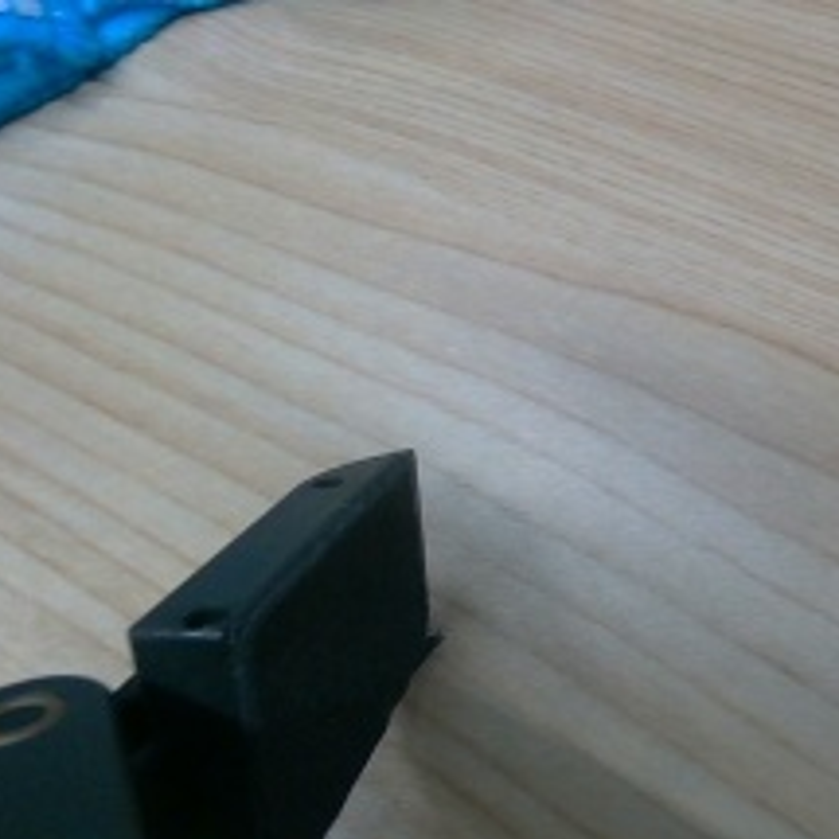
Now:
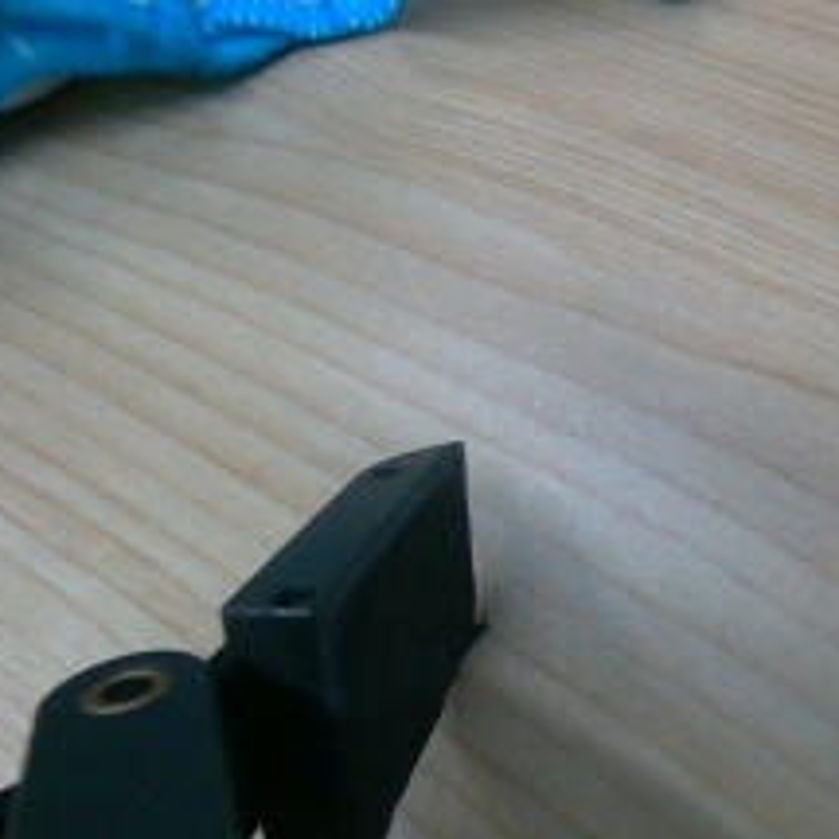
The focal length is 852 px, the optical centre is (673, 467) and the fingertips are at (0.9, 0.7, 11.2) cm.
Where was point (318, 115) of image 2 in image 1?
[197, 69]
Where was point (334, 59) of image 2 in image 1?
[214, 16]
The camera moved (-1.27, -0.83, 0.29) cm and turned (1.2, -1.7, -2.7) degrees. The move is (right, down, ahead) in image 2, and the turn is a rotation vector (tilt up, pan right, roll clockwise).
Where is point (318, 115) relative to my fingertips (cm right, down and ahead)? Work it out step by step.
Match in image 1: (197, 69)
Lens distortion: small
Corrected for the turn = (197, 69) rotated by (-1.2, 1.7, 2.7) degrees = (252, 76)
Shift in x = 252 - 318 = -66 px
Pixels from centre = 252 - 673 = -421 px
Depth = (focal length × move right - pixels from centre × move ahead) / shift = (852 × (-1.27) - (-421) × 0.29) / (-66) = (-1082.04 - (-122.09)) / (-66) = -959.95 / (-66) = 14.5 cm
Right of the camera = (x - centre x) × depth / focal length = (318 - 673) × 14.5 / 852 = -6.0 cm
Down from the camera = (y - centre y) × depth / focal length = (115 - 467) × 14.5 / 852 = -6.0 cm
Offset = (right, down, depth) - fingertips = (-6.0, -6.0, 14.5) - (0.9, 0.7, 11.2) = (-6.9, -6.7, 3.3) cm
Is that point where the fingertips would close? no
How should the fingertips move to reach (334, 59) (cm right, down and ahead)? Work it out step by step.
Match in image 1: (214, 16)
Lens distortion: small
Corrected for the turn = (214, 16) rotated by (-1.2, 1.7, 2.7) degrees = (271, 25)
Shift in x = 271 - 334 = -63 px
Pixels from centre = 271 - 673 = -402 px
Depth = (focal length × move right - pixels from centre × move ahead) / shift = (852 × (-1.27) - (-402) × 0.29) / (-63) = (-1082.04 - (-116.58)) / (-63) = -965.46 / (-63) = 15.3 cm
Right of the camera = (x - centre x) × depth / focal length = (334 - 673) × 15.3 / 852 = -6.1 cm
Down from the camera = (y - centre y) × depth / focal length = (59 - 467) × 15.3 / 852 = -7.3 cm
Offset = (right, down, depth) - fingertips = (-6.1, -7.3, 15.3) - (0.9, 0.7, 11.2) = (-7.0, -8.0, 4.1) cm
Is that point where the fingertips would close? no
